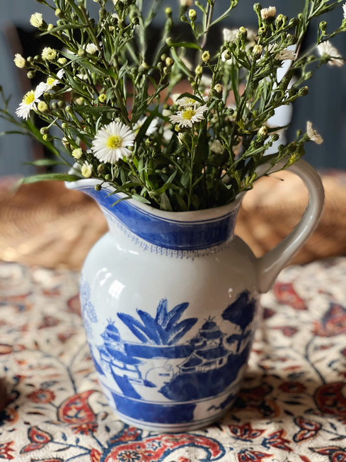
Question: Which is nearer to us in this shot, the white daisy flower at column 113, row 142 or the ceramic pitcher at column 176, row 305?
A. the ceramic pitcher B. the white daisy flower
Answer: B

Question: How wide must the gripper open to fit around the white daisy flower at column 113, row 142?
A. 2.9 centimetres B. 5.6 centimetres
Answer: A

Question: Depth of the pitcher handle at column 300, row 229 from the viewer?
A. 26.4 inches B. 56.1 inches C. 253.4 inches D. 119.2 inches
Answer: A

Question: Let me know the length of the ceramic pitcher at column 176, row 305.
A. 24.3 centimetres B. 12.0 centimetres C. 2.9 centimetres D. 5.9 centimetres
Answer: A

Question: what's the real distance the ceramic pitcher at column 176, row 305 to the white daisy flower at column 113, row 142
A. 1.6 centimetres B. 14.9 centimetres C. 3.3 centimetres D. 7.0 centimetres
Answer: B

